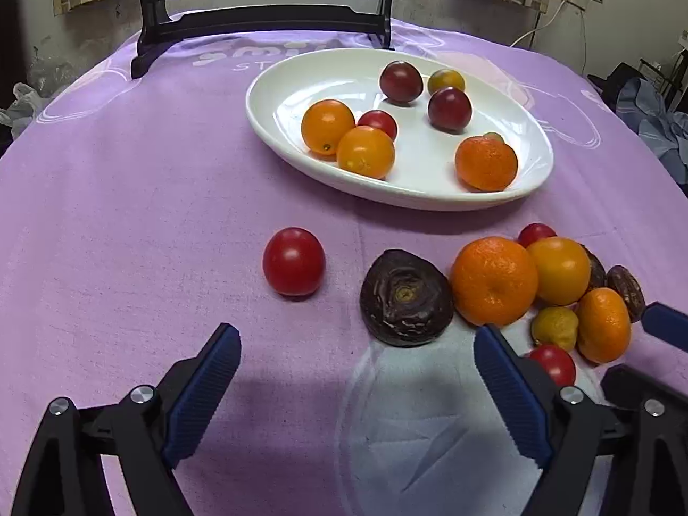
1. Does nudging the dark wrinkled fruit near x=407, y=298 toward the left edge of the picture mean closing in on the lone red tomato near x=292, y=262 sideways?
yes
2. Sliding the dark wrinkled fruit near x=407, y=298 straight sideways in the image until it meets the lone red tomato near x=292, y=262, which direction would it travel: right or left?
left
